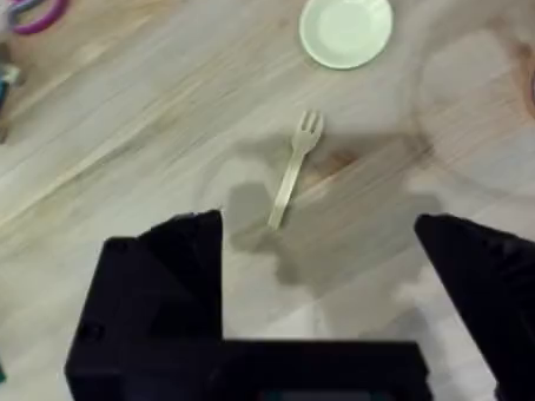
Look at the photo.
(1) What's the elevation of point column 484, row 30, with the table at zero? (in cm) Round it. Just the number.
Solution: 0
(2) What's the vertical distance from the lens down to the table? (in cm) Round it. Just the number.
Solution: 41
